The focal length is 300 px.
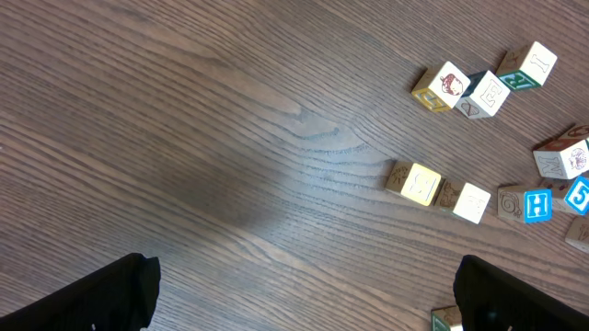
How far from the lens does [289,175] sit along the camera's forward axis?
0.273 m

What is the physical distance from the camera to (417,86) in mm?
280

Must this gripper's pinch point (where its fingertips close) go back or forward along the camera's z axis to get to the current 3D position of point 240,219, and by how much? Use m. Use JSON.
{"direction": "forward", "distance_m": 0.172}

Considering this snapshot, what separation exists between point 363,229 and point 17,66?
0.319 meters

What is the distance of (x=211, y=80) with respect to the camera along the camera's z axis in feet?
0.838

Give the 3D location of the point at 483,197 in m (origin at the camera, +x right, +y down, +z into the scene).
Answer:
(0.173, 0.028, 0.274)

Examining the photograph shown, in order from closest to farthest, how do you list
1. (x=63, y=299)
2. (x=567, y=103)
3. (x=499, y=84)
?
(x=63, y=299), (x=499, y=84), (x=567, y=103)

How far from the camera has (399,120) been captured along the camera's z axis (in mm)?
288

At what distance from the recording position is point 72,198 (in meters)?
0.242

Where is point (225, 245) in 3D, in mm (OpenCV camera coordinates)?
(-63, 70, 267)

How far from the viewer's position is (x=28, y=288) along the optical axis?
0.241 meters

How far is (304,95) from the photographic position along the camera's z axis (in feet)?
0.887

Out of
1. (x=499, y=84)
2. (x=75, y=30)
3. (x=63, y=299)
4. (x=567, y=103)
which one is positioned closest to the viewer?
(x=63, y=299)

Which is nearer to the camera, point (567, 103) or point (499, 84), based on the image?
point (499, 84)

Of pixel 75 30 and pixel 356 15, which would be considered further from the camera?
pixel 356 15

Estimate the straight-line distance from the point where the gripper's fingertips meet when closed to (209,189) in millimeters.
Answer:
182

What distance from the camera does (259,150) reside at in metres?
0.266

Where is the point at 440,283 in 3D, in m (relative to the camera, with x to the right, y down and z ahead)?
(0.150, 0.121, 0.308)

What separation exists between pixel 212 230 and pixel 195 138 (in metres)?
0.082

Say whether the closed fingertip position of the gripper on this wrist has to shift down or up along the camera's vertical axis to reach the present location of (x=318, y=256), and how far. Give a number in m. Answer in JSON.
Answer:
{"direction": "down", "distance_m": 0.051}

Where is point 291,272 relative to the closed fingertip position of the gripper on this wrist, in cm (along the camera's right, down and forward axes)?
(-0.4, 6.5, 18.4)

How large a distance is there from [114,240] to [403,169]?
0.848 feet

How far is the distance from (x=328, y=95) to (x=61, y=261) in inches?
10.52

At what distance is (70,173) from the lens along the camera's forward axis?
0.790 ft

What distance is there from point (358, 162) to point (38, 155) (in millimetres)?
269

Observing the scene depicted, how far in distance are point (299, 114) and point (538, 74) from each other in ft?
0.745

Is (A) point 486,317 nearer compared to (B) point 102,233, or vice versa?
(A) point 486,317
